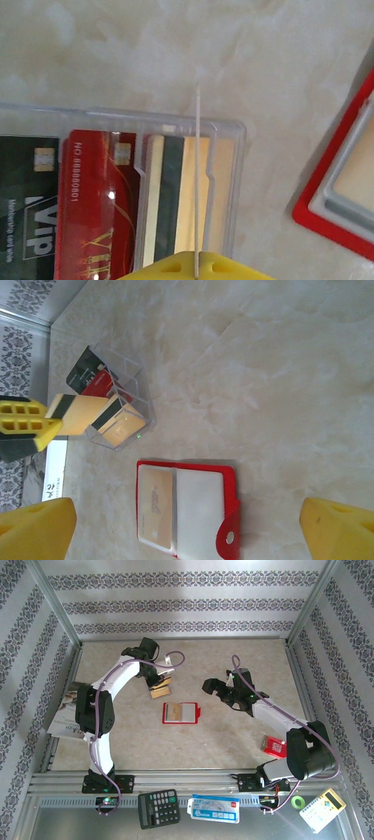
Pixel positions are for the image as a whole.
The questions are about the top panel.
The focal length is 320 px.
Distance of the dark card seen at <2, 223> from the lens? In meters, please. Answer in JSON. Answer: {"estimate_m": 0.138}
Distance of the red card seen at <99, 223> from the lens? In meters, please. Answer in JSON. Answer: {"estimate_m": 0.151}
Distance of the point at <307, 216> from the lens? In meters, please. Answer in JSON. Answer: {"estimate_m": 0.183}
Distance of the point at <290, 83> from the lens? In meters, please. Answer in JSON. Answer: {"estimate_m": 0.184}
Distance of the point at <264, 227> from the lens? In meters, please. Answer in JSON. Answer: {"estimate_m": 0.190}
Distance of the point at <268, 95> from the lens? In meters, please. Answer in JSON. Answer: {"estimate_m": 0.186}
